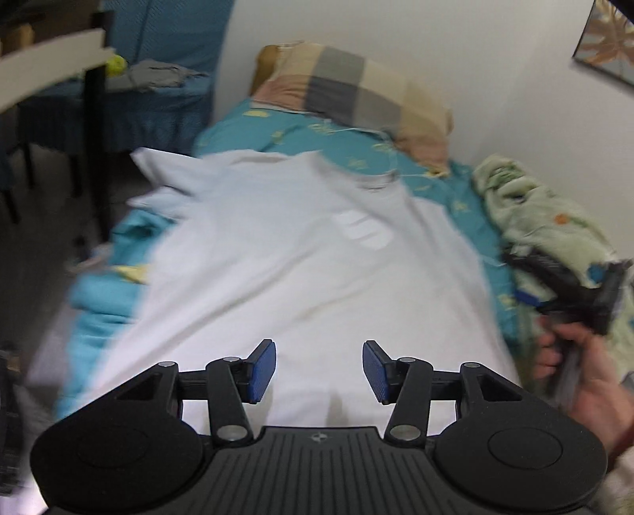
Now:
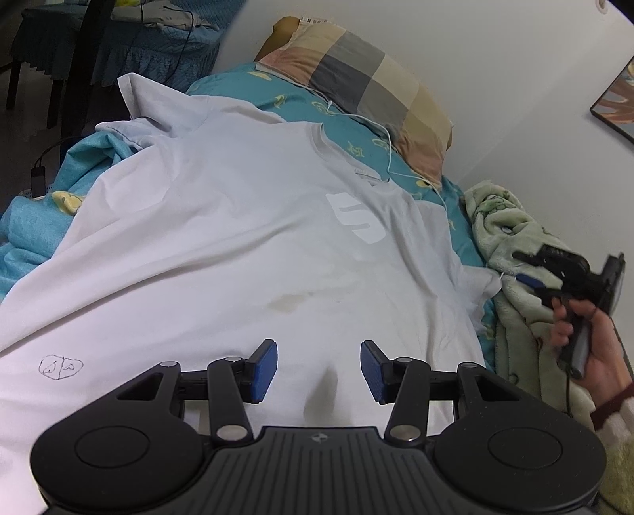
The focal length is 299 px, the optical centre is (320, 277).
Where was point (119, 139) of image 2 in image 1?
[153, 214]
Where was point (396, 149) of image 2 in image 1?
[400, 147]
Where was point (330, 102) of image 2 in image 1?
[327, 120]
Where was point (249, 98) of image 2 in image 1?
[252, 142]
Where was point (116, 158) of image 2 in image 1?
[155, 230]
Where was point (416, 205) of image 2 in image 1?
[419, 203]
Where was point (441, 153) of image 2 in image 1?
[443, 139]
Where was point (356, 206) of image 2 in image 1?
[362, 218]
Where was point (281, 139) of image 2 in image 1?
[287, 176]
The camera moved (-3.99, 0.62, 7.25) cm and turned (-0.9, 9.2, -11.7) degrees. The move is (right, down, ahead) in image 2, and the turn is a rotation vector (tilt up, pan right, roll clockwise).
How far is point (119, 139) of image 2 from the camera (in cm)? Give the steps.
Match in image 1: (153, 214)
Lens distortion: too large to triangulate
Depth by eye ≈ 21.6 cm
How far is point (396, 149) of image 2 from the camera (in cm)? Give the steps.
Match in image 1: (400, 147)
Lens distortion: too large to triangulate
Depth by eye ≈ 85.1 cm
